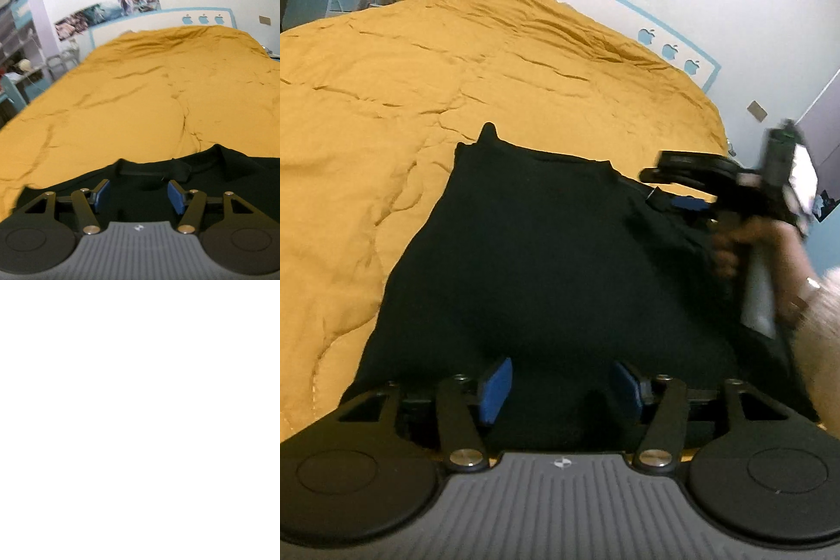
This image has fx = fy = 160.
(1) What distance is the yellow cover at pixel <141, 97> from the camera at? I need it in mm.
Solution: 463 mm
(2) What depth does the camera see point <129, 40> at? I need it in mm.
Solution: 1199 mm
(3) What's the range from the camera to the desk at pixel <13, 92>? I need it in mm.
Solution: 878 mm
(4) How far would I have to move to get from the garment at pixel <249, 189> to the yellow cover at pixel <141, 97> in a straight line? I need it in mm.
Solution: 383 mm
(5) How much larger is the depth of point <228, 51> than that of point <135, 113>? I need it in mm.
Solution: 494 mm
(6) Which is nearer to the camera, would you say: the garment at pixel <249, 189> or point <221, 165>?
Solution: The garment at pixel <249, 189>
